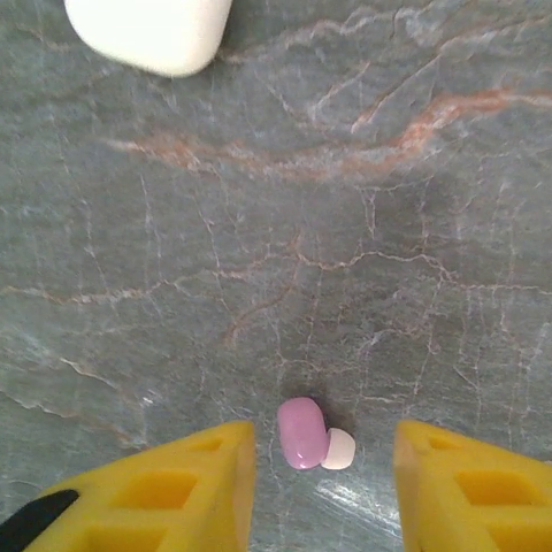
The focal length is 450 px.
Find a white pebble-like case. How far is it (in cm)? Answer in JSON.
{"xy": [163, 37], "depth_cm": 12.1}
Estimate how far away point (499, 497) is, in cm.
7.2
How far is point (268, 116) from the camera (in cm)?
13.5
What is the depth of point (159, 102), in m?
0.14
